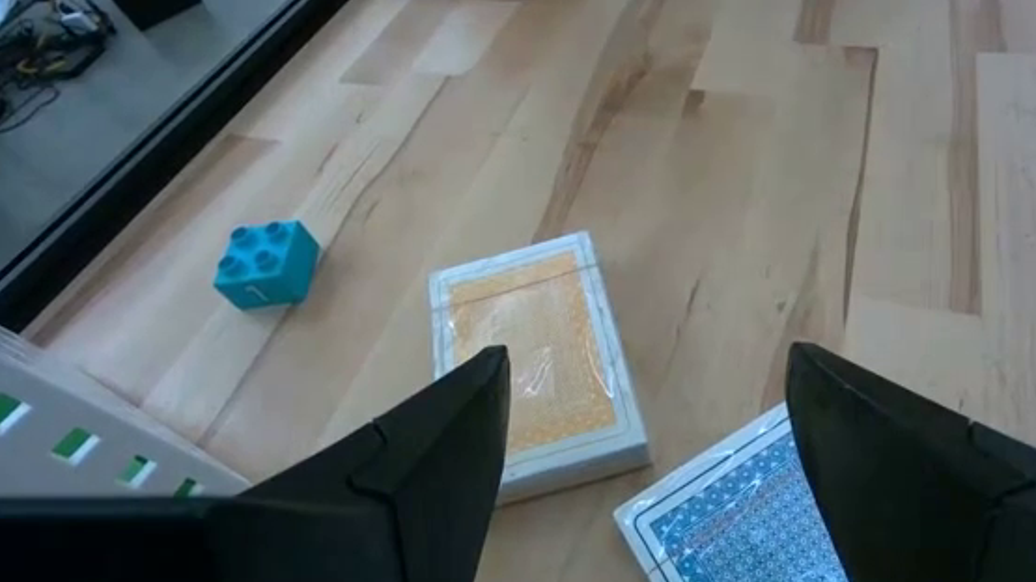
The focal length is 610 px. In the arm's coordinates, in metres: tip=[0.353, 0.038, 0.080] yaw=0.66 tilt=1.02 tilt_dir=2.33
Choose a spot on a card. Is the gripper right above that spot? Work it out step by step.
Card: at (723, 526)
Spot straight below the gripper: (679, 501)
Error right in the picture ≈ 0.012 m
Error up in the picture ≈ -0.008 m
Picture right, in the arm's axes = (cos(yaw), sin(yaw)) = (cos(0.66), sin(0.66)) = (0.790, 0.613)
Picture up, in the arm's axes = (-sin(yaw), cos(yaw)) = (-0.613, 0.790)
Move = error right · picture right + error up · picture up = 0.012 · (0.790, 0.613) + (-0.008) · (-0.613, 0.790) = (0.014, 0.001) m
New position = tip + move = (0.353, 0.038) + (0.014, 0.001) = (0.367, 0.039) m
Length of the move = √(0.014² + 0.001²) = 0.014 m
Lined up (within 0.02 m)? 0.014 < 0.02, so yes
